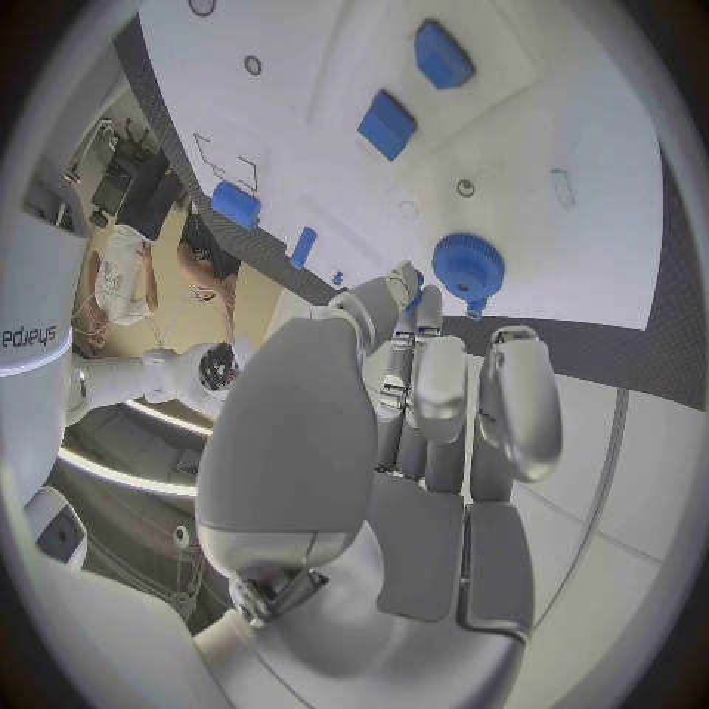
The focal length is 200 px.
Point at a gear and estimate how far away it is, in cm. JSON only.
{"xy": [468, 269], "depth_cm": 12.8}
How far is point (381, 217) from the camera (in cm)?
15.4
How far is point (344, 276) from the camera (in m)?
0.29
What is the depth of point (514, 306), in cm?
15.4
